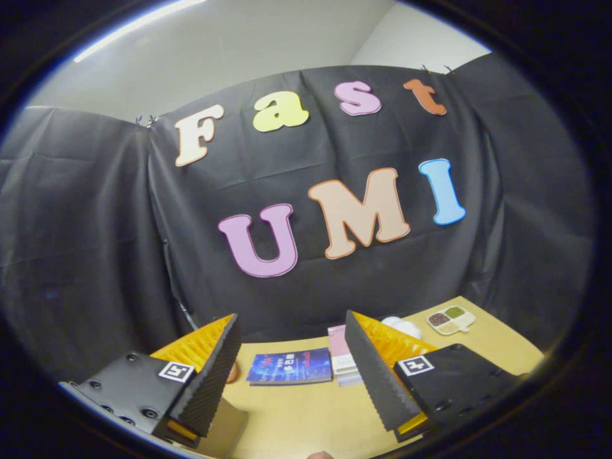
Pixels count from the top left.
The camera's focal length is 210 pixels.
[request] Guess how far the spot at x=285, y=154 is from the lens. Roughly is fine.
[reply] 30 inches
[request] the spot at x=145, y=196 vs the small divided tray @ x=450, y=319, which is further away
[reply] The spot at x=145, y=196
[request] how far away is the blue book @ x=290, y=366 from the camera in this shot
Roughly is fine.
[reply] 19 inches
[request] Along the viewing direction, how far away is the spot at x=183, y=259? Roughly is fine.
[reply] 31 inches
[request] How far into the scene is the spot at x=175, y=225, counting from the camera? Roughly is fine.
[reply] 31 inches
[request] Camera-to-spot at x=458, y=206 range? Roughly is fine.
[reply] 28 inches
[request] Give me the depth of the spot at x=199, y=210. Roughly is fine.
[reply] 32 inches
